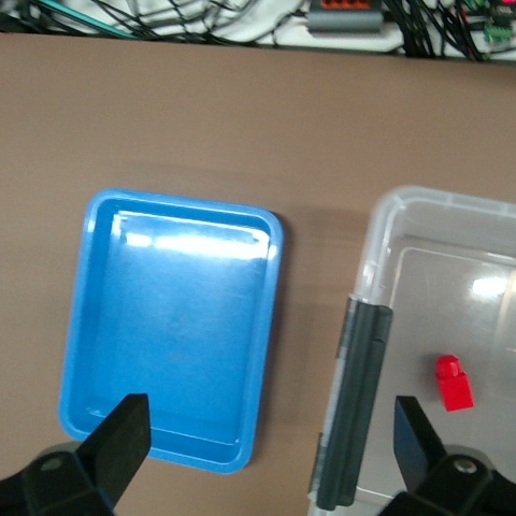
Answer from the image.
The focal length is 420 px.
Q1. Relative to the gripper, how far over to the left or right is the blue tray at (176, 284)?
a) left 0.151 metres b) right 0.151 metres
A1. a)

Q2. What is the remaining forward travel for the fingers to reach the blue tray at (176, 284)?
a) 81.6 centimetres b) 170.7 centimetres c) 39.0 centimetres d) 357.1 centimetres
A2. c)

